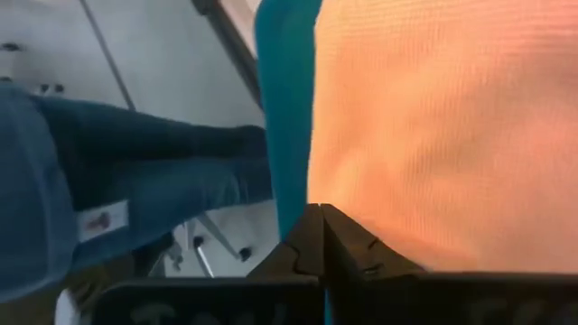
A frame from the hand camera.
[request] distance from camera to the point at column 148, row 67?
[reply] 1.50m
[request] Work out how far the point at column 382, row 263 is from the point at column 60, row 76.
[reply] 2.71m
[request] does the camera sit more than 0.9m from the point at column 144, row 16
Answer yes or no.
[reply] Yes
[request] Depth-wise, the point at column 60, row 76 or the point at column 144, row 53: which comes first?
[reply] The point at column 144, row 53
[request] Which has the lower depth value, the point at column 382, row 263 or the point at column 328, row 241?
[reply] The point at column 382, row 263
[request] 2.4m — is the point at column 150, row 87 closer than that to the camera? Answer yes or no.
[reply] Yes
